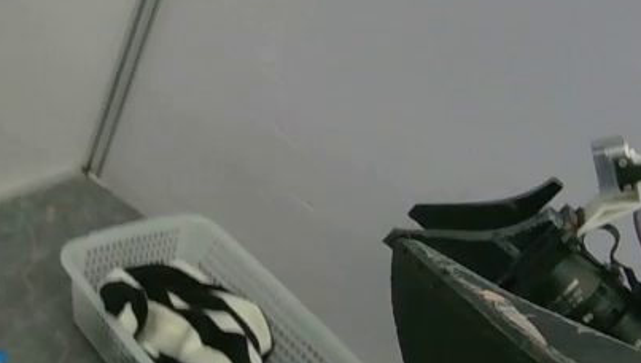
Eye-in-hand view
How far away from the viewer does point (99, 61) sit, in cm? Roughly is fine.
104
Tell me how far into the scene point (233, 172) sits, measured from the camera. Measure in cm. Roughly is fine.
106
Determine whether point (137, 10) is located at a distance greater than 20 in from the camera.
Yes
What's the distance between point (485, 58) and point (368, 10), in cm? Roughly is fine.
16
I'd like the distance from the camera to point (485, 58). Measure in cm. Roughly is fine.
86
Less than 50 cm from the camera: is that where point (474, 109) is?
No
